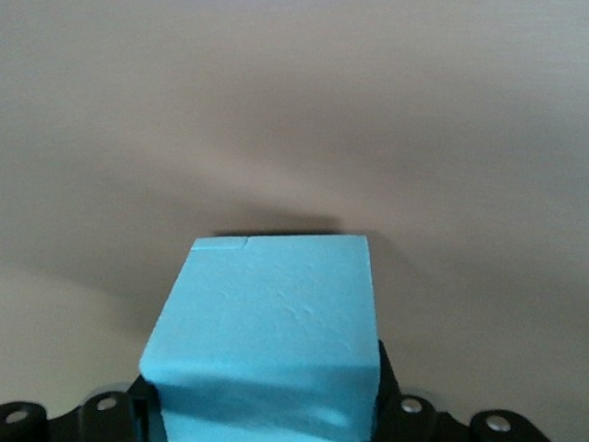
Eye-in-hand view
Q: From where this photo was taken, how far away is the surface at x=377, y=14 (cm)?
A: 13.9 cm.
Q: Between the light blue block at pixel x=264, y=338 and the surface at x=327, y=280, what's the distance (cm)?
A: 3.0 cm.
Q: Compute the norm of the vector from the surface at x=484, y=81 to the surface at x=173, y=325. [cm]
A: 12.3 cm.
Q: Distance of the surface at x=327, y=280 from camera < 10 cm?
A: No.
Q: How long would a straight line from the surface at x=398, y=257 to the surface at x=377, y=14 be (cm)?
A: 9.1 cm.
